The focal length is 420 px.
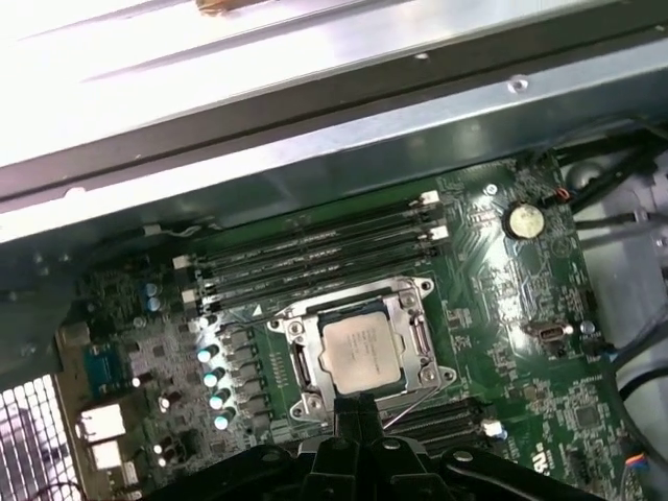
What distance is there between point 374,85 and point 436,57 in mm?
17

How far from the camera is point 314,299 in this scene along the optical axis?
0.822ft

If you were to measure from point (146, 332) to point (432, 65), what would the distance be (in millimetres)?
229

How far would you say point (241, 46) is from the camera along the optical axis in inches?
10.97

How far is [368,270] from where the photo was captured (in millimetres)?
249

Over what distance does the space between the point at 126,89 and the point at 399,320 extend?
239 mm

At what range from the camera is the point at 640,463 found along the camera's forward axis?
0.227 metres

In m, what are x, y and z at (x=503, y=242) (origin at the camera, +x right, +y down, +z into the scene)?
(0.103, -0.007, 0.249)

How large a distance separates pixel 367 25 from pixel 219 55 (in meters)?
0.102

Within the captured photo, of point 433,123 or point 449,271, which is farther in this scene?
point 449,271

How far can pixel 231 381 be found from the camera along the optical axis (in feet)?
0.830

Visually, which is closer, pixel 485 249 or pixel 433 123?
pixel 433 123

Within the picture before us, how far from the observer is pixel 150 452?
0.832ft

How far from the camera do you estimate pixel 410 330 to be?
243 mm

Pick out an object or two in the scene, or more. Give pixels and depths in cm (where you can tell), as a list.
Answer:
- cpu cover [418,336]: 24.3 cm
- thin wire locking lever [400,415]

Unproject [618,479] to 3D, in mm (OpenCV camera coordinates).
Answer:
(172, 135, 245)

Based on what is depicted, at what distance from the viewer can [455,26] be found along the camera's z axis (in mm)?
277
